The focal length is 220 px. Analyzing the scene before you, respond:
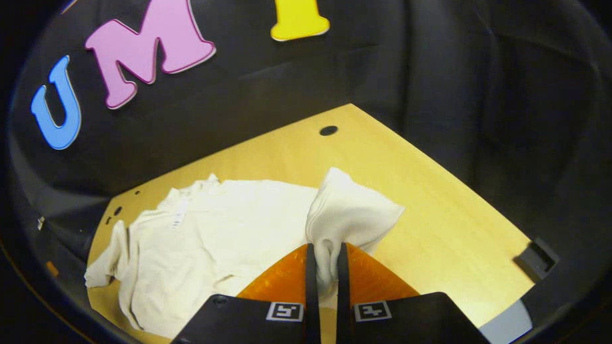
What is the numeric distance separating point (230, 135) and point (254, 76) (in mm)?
228

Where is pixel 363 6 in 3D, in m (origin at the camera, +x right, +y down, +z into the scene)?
(0.167, -0.574, 0.454)

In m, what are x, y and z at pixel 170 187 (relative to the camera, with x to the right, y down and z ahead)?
(-0.424, 0.067, 0.574)

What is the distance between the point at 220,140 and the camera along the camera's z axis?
65.3 centimetres

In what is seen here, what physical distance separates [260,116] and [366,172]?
0.404 meters

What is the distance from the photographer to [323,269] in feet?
0.384

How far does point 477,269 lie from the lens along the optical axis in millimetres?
191

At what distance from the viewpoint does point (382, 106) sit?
707 millimetres

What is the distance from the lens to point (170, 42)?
374mm

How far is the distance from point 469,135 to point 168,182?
100.2 cm

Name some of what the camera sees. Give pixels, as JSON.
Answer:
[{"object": "dark bracket", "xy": [535, 259]}]

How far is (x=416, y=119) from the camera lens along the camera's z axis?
0.671m

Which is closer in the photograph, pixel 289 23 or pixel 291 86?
pixel 289 23

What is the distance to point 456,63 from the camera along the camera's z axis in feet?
1.436

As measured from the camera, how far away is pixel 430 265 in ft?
0.757

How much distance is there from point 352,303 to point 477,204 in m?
0.331

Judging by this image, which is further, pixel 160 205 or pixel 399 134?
pixel 399 134

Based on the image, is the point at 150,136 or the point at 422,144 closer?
the point at 150,136
